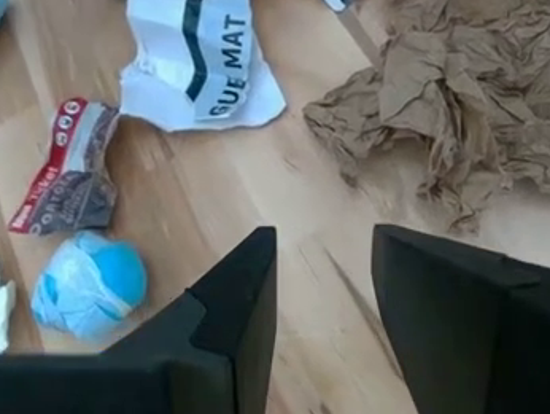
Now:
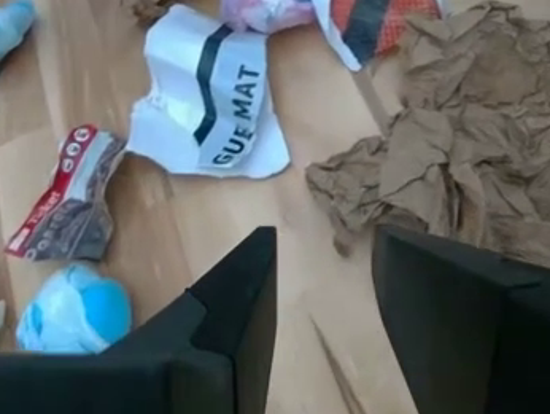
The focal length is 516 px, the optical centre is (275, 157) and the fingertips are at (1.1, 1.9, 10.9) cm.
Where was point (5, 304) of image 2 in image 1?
[15, 284]
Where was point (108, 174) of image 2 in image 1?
[105, 141]
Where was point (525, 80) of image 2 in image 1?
out of view
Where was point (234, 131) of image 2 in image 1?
[226, 83]
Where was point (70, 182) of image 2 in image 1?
[67, 155]
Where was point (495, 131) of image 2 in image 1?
[485, 47]
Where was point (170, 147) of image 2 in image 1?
[164, 107]
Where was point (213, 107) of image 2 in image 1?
[203, 62]
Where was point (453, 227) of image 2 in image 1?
[458, 138]
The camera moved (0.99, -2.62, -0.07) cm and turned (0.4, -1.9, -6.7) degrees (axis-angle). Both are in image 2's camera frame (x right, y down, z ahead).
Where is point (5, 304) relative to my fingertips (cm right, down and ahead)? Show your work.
Same point in image 1: (15, 284)
Lens distortion: small
Without the rotation = (15, 284) rotated by (-0.4, 1.9, 6.7) degrees = (23, 256)
Shift in y = 256 - 304 = -48 px
Pixels from centre = 256 - 157 = 99 px
Depth = (focal length * move down - pixels from centre * move ahead) / shift = (516 * (-2.62) - 99 * (-0.07)) / (-48) = (-1351.92 - (-6.93)) / (-48) = -1344.99 / (-48) = 28.0 cm
Right of the camera = (x - centre x) * depth / focal length = (5 - 275) * 28.0 / 516 = -14.7 cm
Down from the camera = (y - centre y) * depth / focal length = (304 - 157) * 28.0 / 516 = 8.0 cm
From the fingertips = (right, down, depth) - fingertips = (-14.7, 8.0, 28.0) - (1.1, 1.9, 10.9) = (-15.8, 6.1, 17.1) cm
Would closing now pinch that exact spot? no
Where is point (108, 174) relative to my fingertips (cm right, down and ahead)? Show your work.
Same point in image 1: (105, 141)
Lens distortion: small
Without the rotation = (105, 141) rotated by (-0.4, 1.9, 6.7) degrees = (127, 126)
Shift in y = 126 - 174 = -48 px
Pixels from centre = 126 - 157 = -31 px
Depth = (focal length * move down - pixels from centre * move ahead) / shift = (516 * (-2.62) - (-31) * (-0.07)) / (-48) = (-1351.92 - 2.17) / (-48) = -1354.09 / (-48) = 28.2 cm
Right of the camera = (x - centre x) * depth / focal length = (108 - 275) * 28.2 / 516 = -9.1 cm
Down from the camera = (y - centre y) * depth / focal length = (174 - 157) * 28.2 / 516 = 0.9 cm
From the fingertips = (right, down, depth) - fingertips = (-9.1, 0.9, 28.2) - (1.1, 1.9, 10.9) = (-10.2, -1.0, 17.3) cm
Would closing now pinch that exact spot? no
